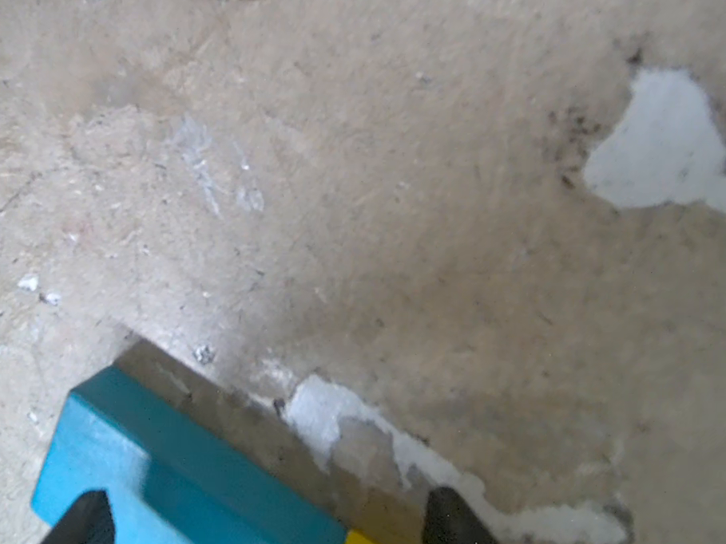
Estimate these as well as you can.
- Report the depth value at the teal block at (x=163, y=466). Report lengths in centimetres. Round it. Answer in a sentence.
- The teal block at (x=163, y=466) sits 10 cm from the camera.
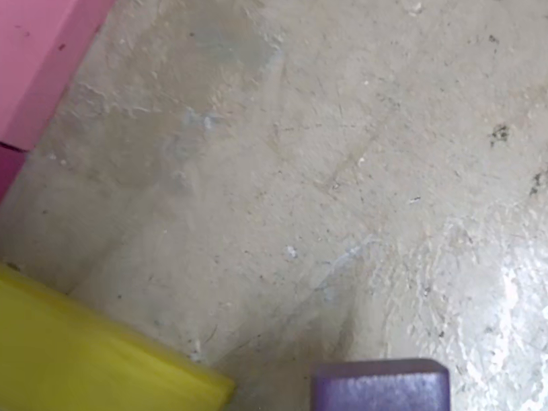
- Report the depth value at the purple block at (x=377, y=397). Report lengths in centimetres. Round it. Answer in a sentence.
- The purple block at (x=377, y=397) sits 9 cm from the camera.
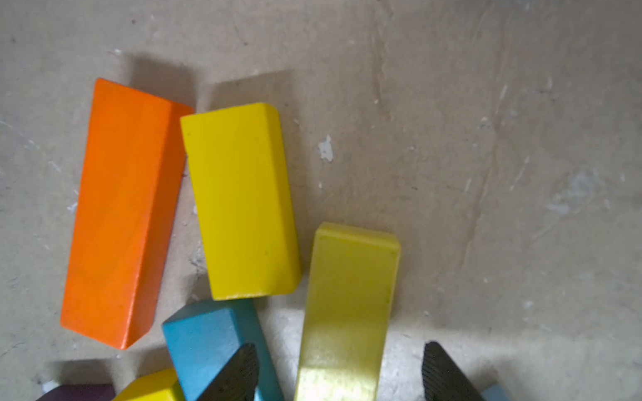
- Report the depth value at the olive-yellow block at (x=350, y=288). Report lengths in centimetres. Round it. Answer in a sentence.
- The olive-yellow block at (x=350, y=288) sits 9 cm from the camera.
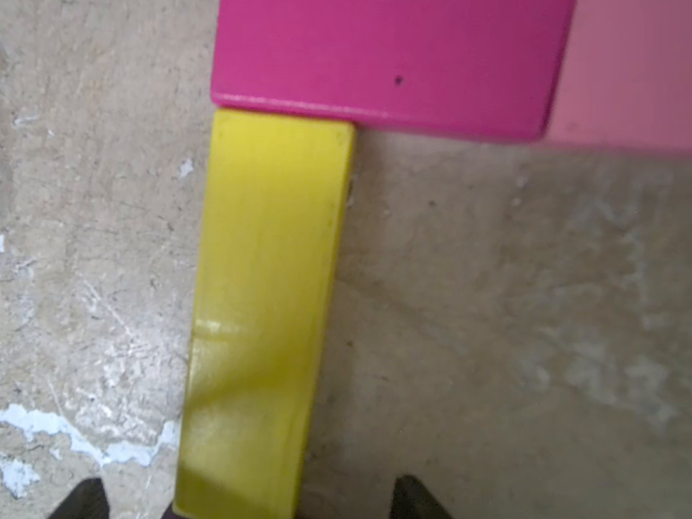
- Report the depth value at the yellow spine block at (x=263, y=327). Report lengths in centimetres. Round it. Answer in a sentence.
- The yellow spine block at (x=263, y=327) sits 9 cm from the camera.
